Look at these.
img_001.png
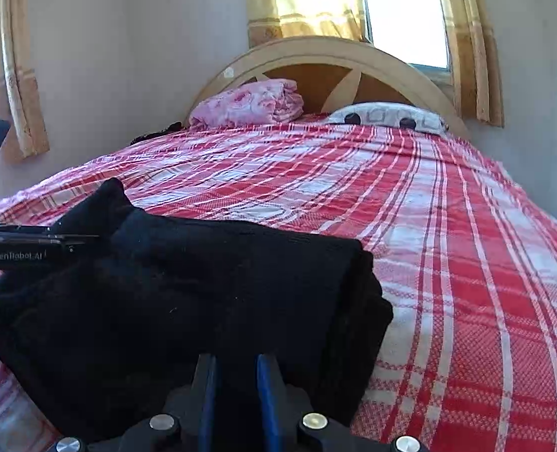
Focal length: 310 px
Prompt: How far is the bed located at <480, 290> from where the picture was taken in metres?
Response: The depth is 0.186 meters.

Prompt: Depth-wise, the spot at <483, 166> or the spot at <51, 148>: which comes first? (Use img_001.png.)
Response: Going with the spot at <483, 166>.

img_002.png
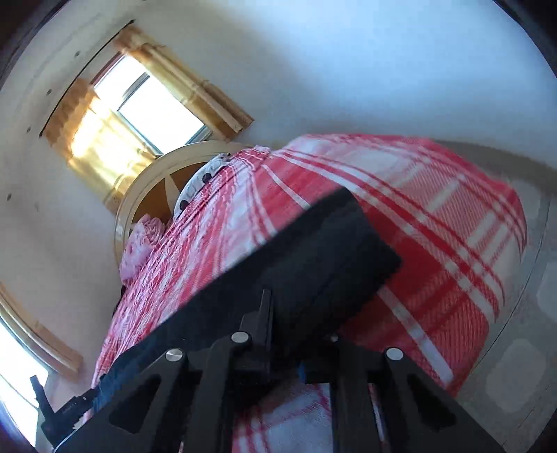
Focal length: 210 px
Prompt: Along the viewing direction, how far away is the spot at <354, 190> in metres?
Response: That's 0.191 meters.

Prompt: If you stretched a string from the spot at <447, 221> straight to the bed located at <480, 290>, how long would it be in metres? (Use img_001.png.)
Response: It's about 0.171 meters.

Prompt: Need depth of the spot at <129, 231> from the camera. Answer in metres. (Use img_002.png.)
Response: Roughly 1.721 meters from the viewpoint.

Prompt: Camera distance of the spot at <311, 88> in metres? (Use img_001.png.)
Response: It's about 1.759 meters away.

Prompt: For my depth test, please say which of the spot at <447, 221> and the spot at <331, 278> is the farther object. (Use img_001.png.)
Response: The spot at <447, 221>, by depth.

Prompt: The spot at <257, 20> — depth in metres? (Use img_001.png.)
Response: Around 1.702 meters.

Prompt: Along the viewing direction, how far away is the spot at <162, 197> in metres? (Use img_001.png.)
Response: Roughly 0.429 meters from the viewpoint.

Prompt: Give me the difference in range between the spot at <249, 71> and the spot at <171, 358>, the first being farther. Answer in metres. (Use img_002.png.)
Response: Around 1.479 meters deeper.

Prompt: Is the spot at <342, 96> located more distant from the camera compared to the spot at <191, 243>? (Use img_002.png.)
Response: yes

